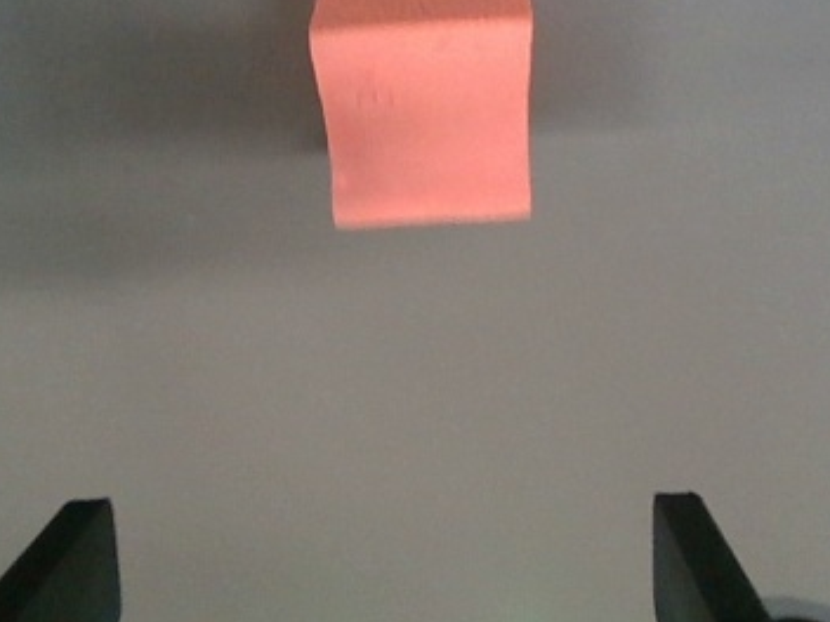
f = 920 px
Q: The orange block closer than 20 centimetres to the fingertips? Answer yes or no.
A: Yes
